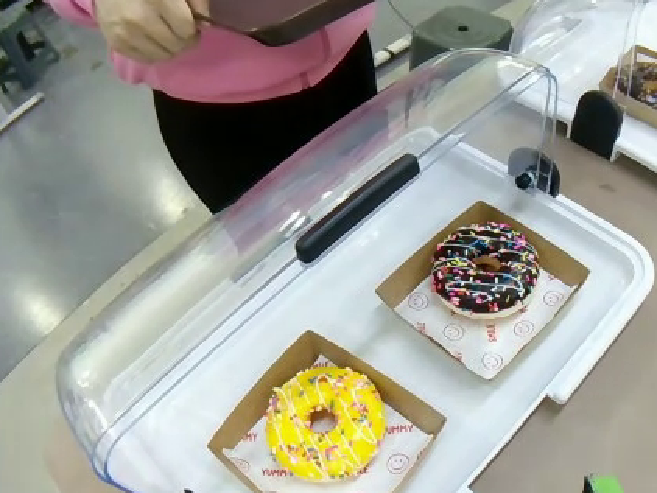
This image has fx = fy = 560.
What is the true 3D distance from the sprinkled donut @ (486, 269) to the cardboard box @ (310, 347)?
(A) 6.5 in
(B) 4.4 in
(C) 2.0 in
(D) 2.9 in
(A) 6.5 in
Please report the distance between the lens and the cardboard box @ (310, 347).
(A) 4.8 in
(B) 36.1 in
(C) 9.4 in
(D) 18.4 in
(D) 18.4 in
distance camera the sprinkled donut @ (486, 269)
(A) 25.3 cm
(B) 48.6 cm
(B) 48.6 cm
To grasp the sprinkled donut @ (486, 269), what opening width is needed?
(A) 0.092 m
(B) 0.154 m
(A) 0.092 m
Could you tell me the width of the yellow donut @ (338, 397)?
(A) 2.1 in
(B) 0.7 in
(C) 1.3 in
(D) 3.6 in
(D) 3.6 in
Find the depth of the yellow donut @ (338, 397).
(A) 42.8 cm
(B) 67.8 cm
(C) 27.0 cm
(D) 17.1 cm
(A) 42.8 cm
